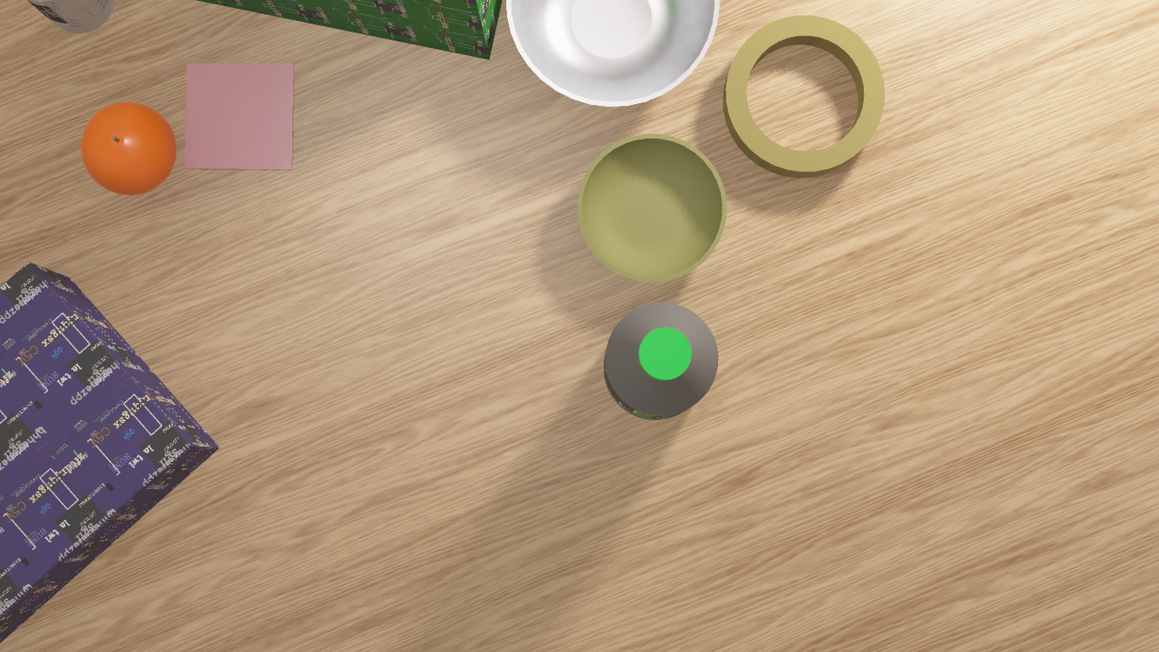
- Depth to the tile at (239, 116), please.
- 1.130m.
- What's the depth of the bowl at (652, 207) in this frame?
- 1.122m.
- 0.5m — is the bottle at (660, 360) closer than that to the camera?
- Nope.
